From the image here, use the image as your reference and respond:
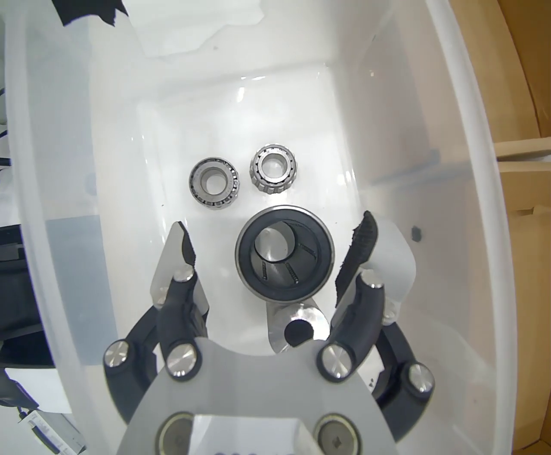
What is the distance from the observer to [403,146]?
11.6 cm

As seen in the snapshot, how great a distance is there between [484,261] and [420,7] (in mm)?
117

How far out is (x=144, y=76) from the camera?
0.495 ft

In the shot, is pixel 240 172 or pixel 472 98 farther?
pixel 240 172

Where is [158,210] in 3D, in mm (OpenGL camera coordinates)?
(-92, 7, -168)

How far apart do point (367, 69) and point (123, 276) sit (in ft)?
0.785

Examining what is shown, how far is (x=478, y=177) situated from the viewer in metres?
0.080

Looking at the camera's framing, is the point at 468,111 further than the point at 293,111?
No

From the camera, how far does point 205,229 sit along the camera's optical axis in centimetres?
17.0

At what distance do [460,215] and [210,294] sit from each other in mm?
173

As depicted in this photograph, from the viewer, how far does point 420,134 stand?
4.05 inches

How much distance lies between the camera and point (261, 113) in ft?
0.561

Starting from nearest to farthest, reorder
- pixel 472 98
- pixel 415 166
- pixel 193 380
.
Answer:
1. pixel 193 380
2. pixel 472 98
3. pixel 415 166

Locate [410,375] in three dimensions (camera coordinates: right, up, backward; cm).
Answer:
(4.6, -5.1, -6.2)

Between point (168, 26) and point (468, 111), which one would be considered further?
point (168, 26)

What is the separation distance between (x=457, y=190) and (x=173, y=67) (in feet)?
0.645

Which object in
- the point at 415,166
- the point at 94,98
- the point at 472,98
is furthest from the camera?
the point at 94,98

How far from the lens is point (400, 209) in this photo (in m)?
0.130

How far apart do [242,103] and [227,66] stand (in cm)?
2.9

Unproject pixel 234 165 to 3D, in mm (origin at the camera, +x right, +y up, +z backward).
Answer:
(-30, 44, -171)

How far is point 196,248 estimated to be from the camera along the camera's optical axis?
0.558 feet

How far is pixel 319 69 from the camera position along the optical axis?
170 millimetres

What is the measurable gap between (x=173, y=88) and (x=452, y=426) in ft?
1.027
